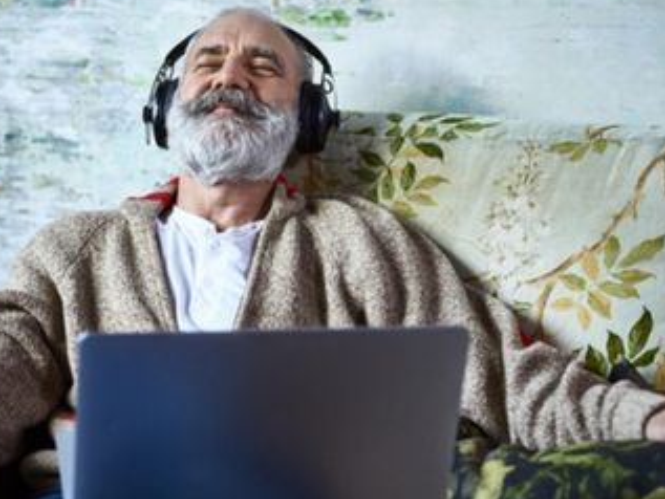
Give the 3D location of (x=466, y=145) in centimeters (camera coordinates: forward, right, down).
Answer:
(177, 20, -15)

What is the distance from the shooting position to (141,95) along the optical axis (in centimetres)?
225

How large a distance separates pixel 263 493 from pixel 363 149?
89 cm

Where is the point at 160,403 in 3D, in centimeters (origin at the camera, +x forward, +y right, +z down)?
(97, -14, 12)

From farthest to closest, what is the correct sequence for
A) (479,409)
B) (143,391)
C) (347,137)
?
(347,137) > (479,409) > (143,391)

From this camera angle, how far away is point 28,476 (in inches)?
57.3

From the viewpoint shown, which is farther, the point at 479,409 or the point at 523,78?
the point at 523,78

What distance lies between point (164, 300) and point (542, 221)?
1.76 feet

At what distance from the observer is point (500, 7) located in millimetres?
2002

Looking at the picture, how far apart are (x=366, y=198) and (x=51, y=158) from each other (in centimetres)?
78

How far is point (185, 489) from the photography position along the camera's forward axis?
1.03 metres

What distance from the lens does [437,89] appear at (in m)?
2.06

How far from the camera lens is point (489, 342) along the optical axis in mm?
1618

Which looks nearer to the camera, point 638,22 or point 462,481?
point 462,481

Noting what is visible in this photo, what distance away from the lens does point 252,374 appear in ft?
3.19

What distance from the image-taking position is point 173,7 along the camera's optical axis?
220 cm

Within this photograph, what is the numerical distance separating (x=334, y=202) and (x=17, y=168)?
851mm

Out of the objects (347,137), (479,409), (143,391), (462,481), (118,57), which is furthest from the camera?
(118,57)

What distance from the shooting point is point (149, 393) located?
966mm

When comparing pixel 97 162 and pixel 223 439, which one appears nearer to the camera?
pixel 223 439

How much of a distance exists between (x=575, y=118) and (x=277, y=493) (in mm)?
1134

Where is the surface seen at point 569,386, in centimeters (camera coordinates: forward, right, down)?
(150, 30, 17)

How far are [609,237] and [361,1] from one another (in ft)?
2.25
